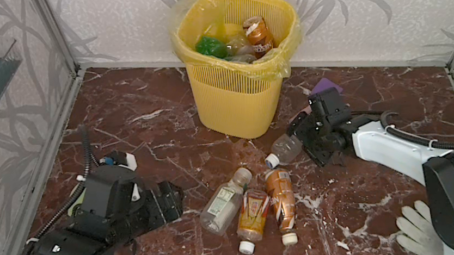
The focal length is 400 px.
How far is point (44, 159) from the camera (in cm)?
108.3
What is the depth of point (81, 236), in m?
0.512
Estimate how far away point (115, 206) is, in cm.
56.1
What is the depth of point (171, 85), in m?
1.206
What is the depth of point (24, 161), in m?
1.031
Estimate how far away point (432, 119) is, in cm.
111.9
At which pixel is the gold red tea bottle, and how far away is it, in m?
(253, 210), 0.880 m
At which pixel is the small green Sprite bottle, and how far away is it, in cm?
(212, 46), 100.2 cm
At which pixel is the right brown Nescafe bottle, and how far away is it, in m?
(260, 38), 1.010 m
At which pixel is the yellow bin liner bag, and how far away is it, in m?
(196, 9), 0.962 m
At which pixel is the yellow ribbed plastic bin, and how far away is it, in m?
(243, 95), 0.904 m
